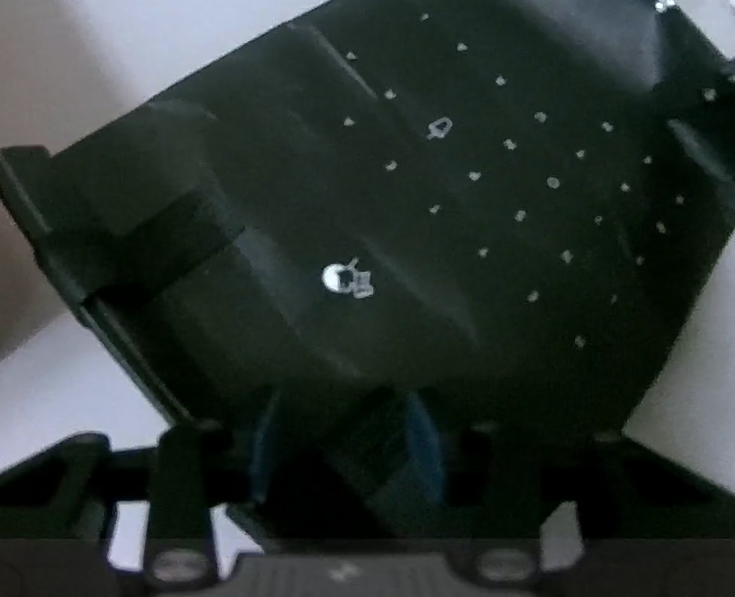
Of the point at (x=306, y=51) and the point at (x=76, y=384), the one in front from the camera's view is the point at (x=76, y=384).
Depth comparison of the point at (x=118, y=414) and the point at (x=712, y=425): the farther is the point at (x=712, y=425).
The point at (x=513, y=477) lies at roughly 3 inches from the camera.
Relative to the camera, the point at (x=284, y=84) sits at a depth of 8 inches.
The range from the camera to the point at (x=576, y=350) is 8 inches.
